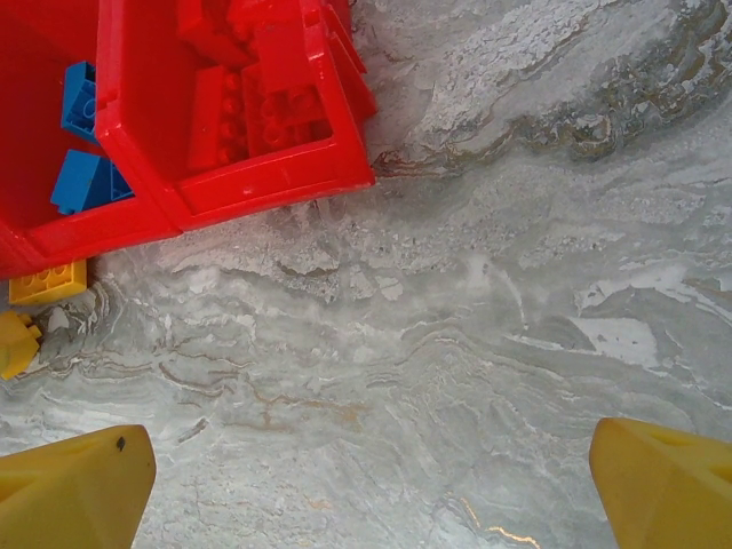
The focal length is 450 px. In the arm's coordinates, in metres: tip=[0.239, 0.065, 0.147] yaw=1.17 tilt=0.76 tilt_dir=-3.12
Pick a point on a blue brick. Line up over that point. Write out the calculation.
Blue brick: pixel (80, 82)
Where the gripper would land: (473, 407)
Offset right in the picture: about -0.240 m
Offset up in the picture: about 0.214 m
Picture right, in the arm's axes = (cos(yaw), sin(yaw)) = (cos(1.17), sin(1.17)) = (0.390, 0.921)
Picture up, in the arm's axes = (-sin(yaw), cos(yaw)) = (-0.921, 0.390)
Move = offset right * picture right + offset up * picture up = -0.240 * (0.390, 0.921) + 0.214 * (-0.921, 0.390) = (-0.291, -0.138) m
Target = tip + move = (0.239, 0.065) + (-0.291, -0.138) = (-0.052, -0.073) m
Distance to move = sqrt((-0.291)^2 + (-0.138)^2) = 0.322 m
Lined up before moving (within 0.02 m)? 0.322 >= 0.02, so no
